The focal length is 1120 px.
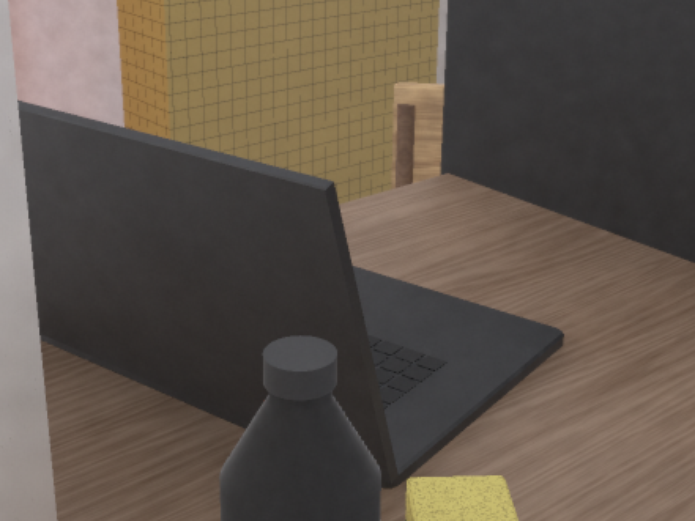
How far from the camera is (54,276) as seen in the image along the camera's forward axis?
2.576ft

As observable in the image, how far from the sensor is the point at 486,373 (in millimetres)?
802

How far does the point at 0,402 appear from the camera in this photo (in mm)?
548

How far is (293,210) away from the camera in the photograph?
57.5cm

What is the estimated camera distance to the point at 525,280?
0.977 metres

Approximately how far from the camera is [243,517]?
0.452 meters

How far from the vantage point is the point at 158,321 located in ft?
2.413

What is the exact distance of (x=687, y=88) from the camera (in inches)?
38.30

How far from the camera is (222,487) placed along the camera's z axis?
465 millimetres
